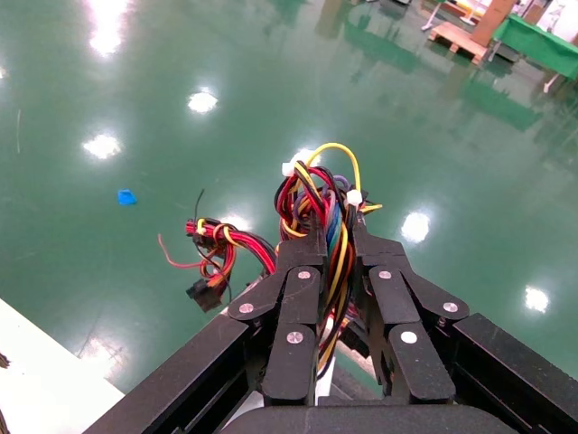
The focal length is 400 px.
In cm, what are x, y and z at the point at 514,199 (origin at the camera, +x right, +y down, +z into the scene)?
(160.6, -12.6, 271.1)

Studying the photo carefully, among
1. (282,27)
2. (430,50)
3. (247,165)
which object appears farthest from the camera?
(430,50)

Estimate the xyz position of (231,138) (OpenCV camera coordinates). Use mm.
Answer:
(-298, -410, 2095)

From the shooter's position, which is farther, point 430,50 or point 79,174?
point 430,50

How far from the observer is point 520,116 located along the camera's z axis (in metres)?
3.866

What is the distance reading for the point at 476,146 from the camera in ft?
10.175

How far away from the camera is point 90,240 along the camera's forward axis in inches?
55.19

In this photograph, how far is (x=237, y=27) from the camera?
122.50 inches

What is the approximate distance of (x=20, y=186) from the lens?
1459 millimetres

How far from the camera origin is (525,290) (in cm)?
204.5

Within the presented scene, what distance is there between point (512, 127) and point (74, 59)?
3.581 meters

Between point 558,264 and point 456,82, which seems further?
point 456,82

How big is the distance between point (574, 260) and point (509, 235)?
1.658 feet

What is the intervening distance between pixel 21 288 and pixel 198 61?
1.809m

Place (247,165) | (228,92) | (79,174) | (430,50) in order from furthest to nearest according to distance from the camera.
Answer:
(430,50) → (228,92) → (247,165) → (79,174)

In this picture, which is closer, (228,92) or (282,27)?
(228,92)

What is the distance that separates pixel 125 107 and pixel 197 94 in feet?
1.431

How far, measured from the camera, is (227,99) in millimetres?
2347

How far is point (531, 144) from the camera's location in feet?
11.507

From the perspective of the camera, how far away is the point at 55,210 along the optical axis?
144.2 centimetres

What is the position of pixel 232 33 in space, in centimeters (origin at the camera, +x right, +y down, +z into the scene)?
(-42.4, -139.2, 301.4)

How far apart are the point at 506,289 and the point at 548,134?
2619 mm

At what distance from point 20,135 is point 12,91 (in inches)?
11.88
